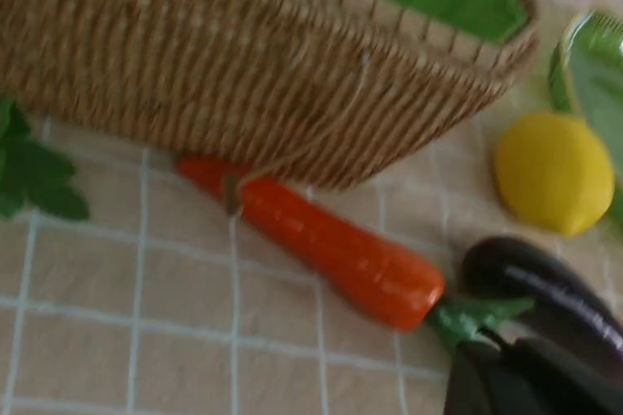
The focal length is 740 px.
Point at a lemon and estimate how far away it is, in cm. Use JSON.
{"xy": [555, 175], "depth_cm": 47.1}
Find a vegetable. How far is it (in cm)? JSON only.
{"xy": [512, 271], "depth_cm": 41.2}
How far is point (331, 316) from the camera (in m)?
0.40
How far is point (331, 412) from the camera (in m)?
0.36
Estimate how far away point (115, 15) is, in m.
0.28
